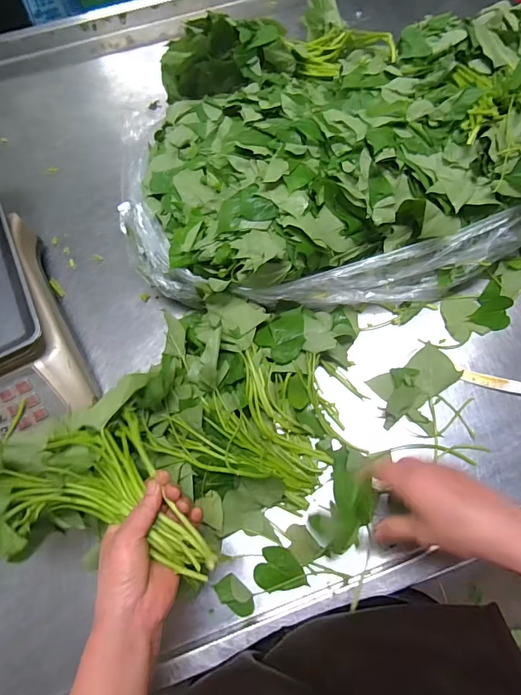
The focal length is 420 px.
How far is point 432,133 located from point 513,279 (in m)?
0.239

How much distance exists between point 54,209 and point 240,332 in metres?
0.415

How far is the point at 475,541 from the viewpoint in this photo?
32.6 cm

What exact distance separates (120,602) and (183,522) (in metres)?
0.077

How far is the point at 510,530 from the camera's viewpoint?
0.319 m

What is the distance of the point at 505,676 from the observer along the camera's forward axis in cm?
21.9

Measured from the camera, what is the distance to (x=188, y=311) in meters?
0.616

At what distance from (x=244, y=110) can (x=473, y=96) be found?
293 mm

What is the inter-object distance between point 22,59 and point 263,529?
3.234ft

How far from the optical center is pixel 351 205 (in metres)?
0.494

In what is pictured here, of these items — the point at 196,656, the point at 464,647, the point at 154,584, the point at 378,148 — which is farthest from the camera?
the point at 378,148

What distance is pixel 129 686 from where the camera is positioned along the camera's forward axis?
1.074 feet

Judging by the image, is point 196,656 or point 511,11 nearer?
point 196,656

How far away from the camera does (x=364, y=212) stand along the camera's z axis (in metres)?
0.496

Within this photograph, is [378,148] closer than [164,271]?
Yes

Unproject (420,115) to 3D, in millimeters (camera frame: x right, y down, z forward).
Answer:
(201, -291, 498)

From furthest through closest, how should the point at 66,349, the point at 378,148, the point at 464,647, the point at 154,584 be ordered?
the point at 66,349
the point at 378,148
the point at 154,584
the point at 464,647

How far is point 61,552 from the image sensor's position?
51.6 cm

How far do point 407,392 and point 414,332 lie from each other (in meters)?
0.095

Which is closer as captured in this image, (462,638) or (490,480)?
(462,638)

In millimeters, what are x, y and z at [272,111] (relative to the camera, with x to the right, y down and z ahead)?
(17, -321, 546)

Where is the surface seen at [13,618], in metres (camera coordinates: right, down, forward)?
(-0.271, 0.297, 0.487)

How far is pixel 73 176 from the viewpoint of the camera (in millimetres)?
719
